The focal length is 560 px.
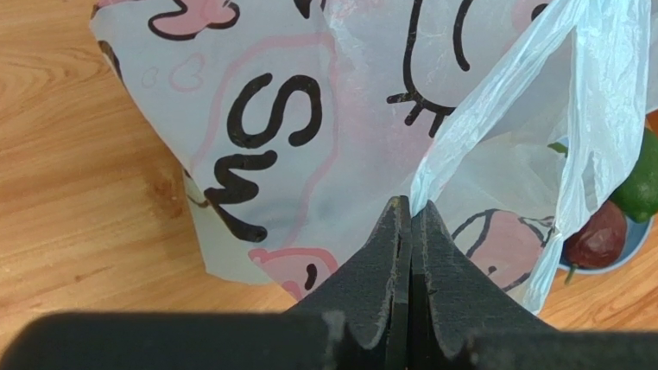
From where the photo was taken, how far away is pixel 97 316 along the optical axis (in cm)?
3.8

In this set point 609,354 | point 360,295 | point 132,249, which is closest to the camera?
point 609,354

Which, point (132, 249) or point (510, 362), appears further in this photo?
point (132, 249)

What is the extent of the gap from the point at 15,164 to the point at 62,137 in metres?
0.03

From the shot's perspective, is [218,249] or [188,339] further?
[218,249]

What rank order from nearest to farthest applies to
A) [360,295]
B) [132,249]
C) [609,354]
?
[609,354]
[360,295]
[132,249]

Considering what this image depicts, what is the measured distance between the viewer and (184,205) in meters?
0.39

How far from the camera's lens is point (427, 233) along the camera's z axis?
0.12 m

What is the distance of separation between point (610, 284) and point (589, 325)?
46 mm

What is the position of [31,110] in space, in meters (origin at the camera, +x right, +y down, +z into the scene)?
(-0.179, -0.047, 0.369)

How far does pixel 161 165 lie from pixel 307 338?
0.37 metres

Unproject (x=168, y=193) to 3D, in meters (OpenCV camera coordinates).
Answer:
(-0.102, 0.004, 0.383)

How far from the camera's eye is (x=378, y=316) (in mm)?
78

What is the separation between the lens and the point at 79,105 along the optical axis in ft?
1.24

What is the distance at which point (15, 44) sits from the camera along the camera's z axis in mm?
373

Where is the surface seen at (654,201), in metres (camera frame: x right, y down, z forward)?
(0.276, 0.016, 0.444)

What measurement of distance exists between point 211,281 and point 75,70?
0.16 meters

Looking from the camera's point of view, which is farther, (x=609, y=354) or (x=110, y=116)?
(x=110, y=116)

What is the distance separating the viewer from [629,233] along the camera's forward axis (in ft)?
1.54

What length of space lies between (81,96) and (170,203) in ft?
0.29

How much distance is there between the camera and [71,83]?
378mm

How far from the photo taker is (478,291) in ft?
0.29

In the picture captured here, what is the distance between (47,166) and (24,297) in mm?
76
